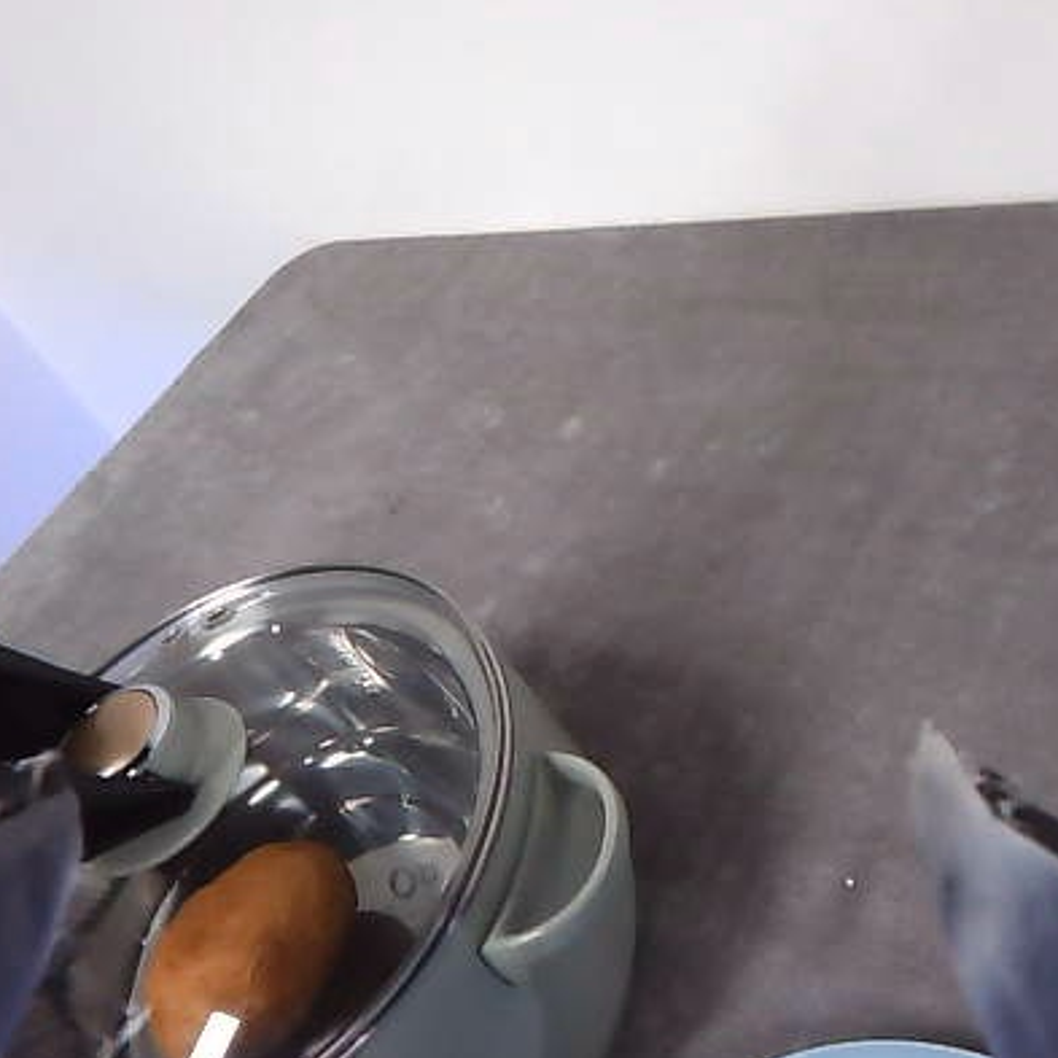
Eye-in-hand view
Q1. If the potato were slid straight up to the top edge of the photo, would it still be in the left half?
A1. Yes.

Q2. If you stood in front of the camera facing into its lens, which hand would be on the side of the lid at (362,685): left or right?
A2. Right.

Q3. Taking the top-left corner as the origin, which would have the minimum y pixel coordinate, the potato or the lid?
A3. The lid.

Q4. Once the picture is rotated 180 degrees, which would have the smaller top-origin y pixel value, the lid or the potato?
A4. The potato.

